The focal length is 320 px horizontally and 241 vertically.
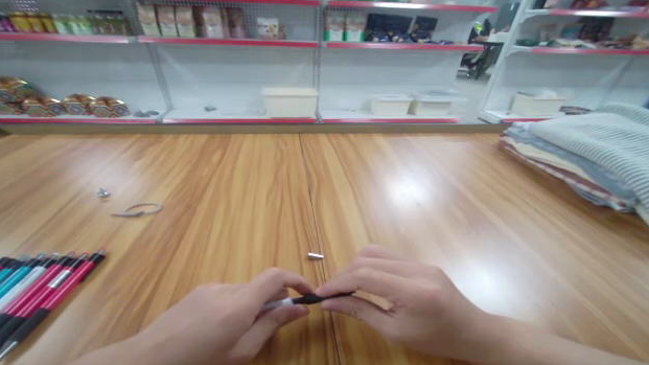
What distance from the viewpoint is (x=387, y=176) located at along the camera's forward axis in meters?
0.55

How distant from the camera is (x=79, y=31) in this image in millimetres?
2235

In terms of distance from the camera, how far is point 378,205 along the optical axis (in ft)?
1.48

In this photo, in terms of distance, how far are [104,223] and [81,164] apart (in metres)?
0.24

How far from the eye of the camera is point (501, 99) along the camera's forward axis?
3156 millimetres

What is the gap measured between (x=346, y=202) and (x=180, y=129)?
0.49 metres

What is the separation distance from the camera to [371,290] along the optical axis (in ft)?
0.67

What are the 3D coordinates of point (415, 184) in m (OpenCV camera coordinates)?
(0.145, 0.005, 0.518)

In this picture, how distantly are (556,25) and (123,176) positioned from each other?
3365 millimetres

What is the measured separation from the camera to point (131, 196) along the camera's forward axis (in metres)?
0.45

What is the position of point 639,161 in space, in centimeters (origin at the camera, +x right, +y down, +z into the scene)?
(42.2, -3.6, 44.0)

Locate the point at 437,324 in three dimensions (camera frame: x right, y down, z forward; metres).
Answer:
(0.073, 0.121, 0.196)

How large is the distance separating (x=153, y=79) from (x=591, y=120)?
9.494ft

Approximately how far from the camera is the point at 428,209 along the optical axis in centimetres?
44.1

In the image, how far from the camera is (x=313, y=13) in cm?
232.9

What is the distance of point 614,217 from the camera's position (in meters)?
0.44
